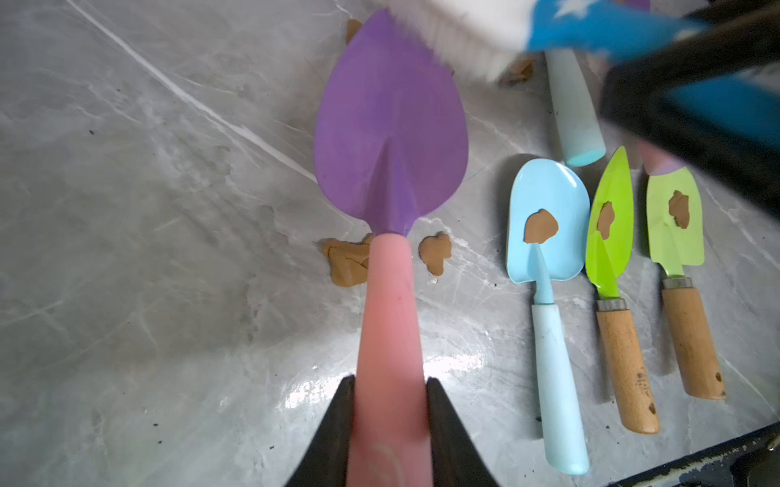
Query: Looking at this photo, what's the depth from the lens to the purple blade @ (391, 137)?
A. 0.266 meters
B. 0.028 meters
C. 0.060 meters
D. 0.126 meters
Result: D
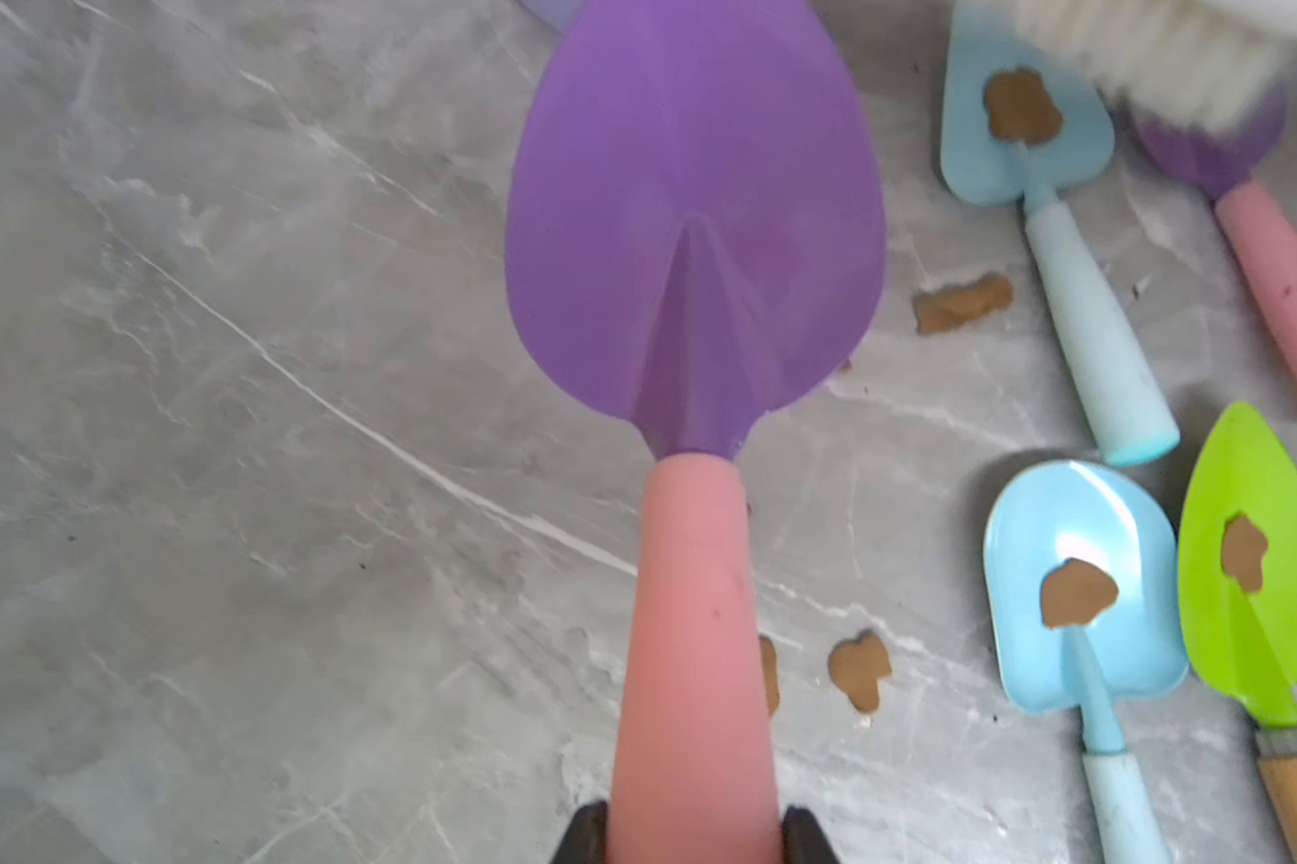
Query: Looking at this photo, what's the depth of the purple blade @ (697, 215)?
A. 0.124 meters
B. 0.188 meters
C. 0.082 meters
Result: A
